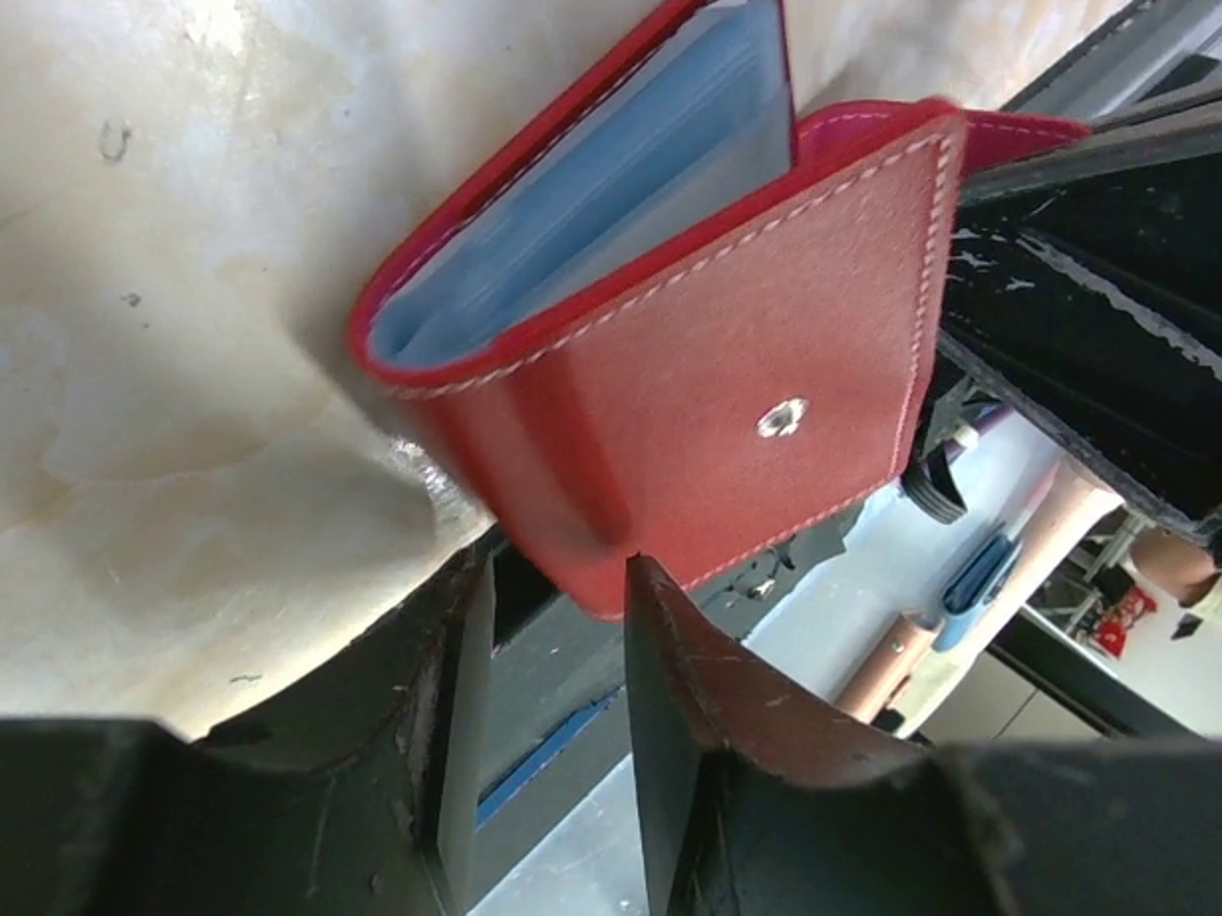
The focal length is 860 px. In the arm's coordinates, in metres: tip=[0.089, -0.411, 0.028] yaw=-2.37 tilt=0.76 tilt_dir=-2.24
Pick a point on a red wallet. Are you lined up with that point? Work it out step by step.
Red wallet: pixel (682, 414)
Where the gripper would land if lowered straight down: (552, 576)
Gap right in the image: about 0.013 m
Gap up in the image: about 0.039 m
Image right, in the arm's axes = (cos(yaw), sin(yaw)) = (cos(-2.37), sin(-2.37)) = (-0.717, -0.697)
Image up, in the arm's axes = (-sin(yaw), cos(yaw)) = (0.697, -0.717)
Move = gap right * image right + gap up * image up = 0.013 * (-0.717, -0.697) + 0.039 * (0.697, -0.717) = (0.018, -0.037) m
New position = tip + move = (0.089, -0.411) + (0.018, -0.037) = (0.107, -0.448) m
Length of the move = sqrt(0.018^2 + (-0.037)^2) = 0.041 m
Lined up (within 0.02 m)? 0.041 >= 0.02, so no
